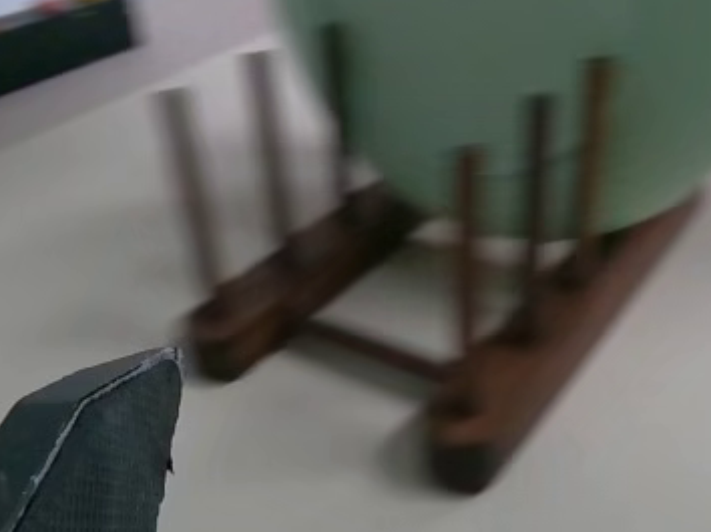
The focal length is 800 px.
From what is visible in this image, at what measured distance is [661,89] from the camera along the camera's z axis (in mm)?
231

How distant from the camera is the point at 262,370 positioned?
0.904 ft

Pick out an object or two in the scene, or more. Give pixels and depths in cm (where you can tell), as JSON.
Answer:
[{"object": "rack", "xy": [485, 344]}, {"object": "green plate", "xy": [545, 3], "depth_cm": 23.7}]

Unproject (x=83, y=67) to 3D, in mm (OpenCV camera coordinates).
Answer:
(-201, -147, 598)

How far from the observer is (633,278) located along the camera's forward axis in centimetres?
29.1

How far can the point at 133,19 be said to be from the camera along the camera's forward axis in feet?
2.043

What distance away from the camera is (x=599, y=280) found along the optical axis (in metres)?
0.272

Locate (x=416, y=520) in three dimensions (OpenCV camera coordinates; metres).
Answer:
(0.017, 0.070, 0.213)

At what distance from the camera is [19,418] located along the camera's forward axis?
7.3cm

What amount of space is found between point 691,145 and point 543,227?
5.9cm

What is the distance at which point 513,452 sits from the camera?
0.752 feet

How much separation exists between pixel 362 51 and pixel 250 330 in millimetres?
108

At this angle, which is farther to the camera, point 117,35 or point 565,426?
point 117,35

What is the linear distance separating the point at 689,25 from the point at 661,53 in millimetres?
11

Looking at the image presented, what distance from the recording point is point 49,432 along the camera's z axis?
0.231 ft

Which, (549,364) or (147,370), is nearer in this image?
(147,370)

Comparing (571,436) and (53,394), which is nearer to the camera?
(53,394)

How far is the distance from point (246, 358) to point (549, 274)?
110mm
